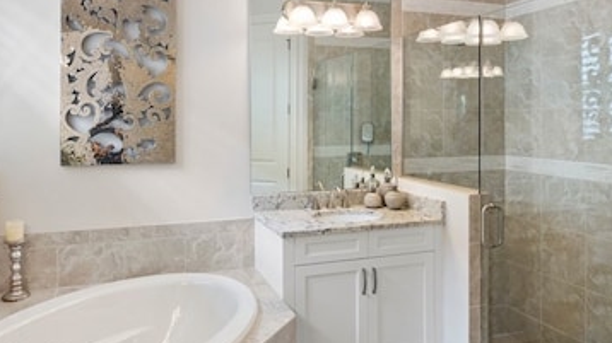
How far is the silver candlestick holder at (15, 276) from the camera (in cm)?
228.0
